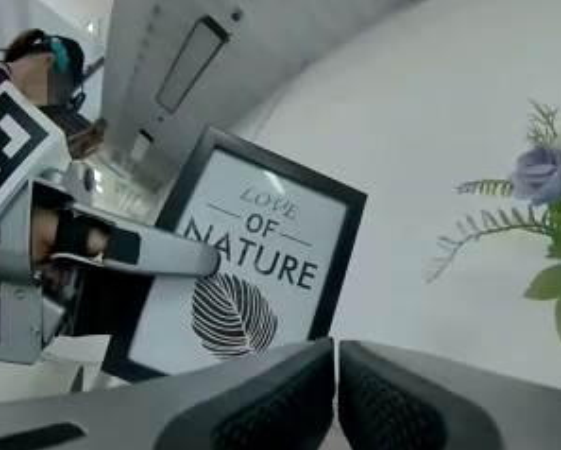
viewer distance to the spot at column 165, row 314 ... 0.202 metres.
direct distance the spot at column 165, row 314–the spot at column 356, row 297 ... 0.296 metres.
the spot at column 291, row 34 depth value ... 1.619 metres.
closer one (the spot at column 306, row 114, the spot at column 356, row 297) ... The spot at column 356, row 297.
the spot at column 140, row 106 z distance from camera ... 3.231 metres.
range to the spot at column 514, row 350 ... 0.215 metres.
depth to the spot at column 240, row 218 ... 0.222 metres.
